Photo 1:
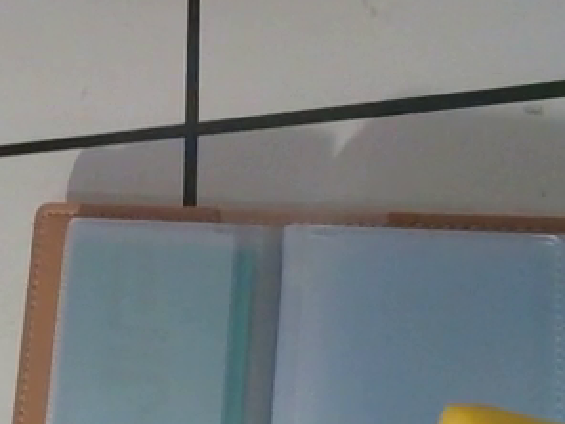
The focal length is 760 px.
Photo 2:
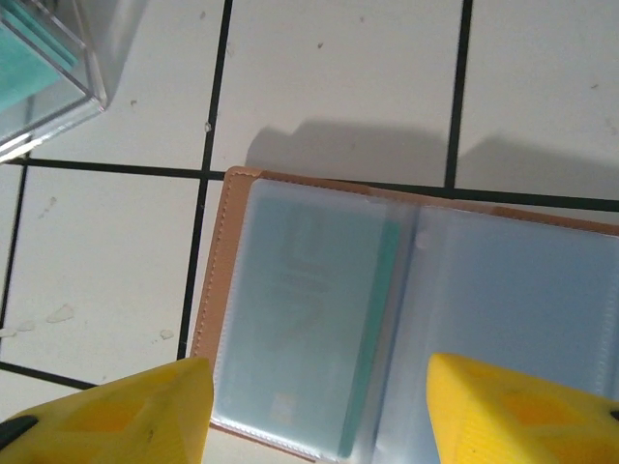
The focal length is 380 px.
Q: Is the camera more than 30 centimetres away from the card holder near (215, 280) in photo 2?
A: nope
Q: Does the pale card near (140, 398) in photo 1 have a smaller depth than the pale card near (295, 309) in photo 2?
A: nope
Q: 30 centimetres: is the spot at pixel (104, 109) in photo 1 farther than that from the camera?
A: nope
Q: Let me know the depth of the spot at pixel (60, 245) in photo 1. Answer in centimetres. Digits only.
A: 21.2
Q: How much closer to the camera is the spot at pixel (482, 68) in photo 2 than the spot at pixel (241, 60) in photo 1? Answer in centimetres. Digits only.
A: 6.5
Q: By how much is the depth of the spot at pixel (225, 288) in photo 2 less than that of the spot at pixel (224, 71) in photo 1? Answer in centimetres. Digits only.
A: 5.5
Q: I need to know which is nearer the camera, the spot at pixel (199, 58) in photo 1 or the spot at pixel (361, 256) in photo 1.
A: spot at pixel (361, 256) in photo 1
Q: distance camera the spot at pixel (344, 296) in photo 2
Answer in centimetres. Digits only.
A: 13.6
